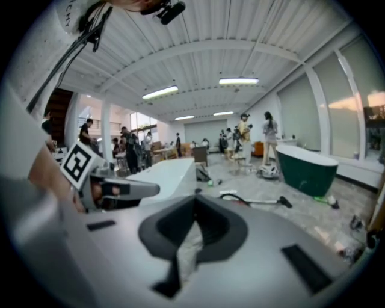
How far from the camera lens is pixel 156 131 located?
547.6cm

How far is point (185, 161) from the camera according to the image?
69.55 inches

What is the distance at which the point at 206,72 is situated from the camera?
2.152 m

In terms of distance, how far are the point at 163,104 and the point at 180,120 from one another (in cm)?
158.2

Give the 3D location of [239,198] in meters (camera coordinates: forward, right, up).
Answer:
(1.047, 0.579, -0.628)

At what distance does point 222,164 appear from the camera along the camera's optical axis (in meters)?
3.341

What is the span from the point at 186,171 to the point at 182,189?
0.284m

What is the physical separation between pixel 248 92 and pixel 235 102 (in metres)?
1.105

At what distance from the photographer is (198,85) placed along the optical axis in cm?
281.4

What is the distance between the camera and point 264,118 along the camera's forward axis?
3387 mm

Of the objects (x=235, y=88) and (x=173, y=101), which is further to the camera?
(x=173, y=101)

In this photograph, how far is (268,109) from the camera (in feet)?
9.941

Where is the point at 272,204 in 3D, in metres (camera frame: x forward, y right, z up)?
(0.885, 1.041, -0.720)

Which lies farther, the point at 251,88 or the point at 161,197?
the point at 251,88

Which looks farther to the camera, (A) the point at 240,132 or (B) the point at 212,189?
(A) the point at 240,132

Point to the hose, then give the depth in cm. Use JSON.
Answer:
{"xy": [234, 195], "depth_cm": 106.7}

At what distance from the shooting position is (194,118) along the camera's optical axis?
17.283 ft

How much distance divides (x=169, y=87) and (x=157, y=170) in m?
2.390
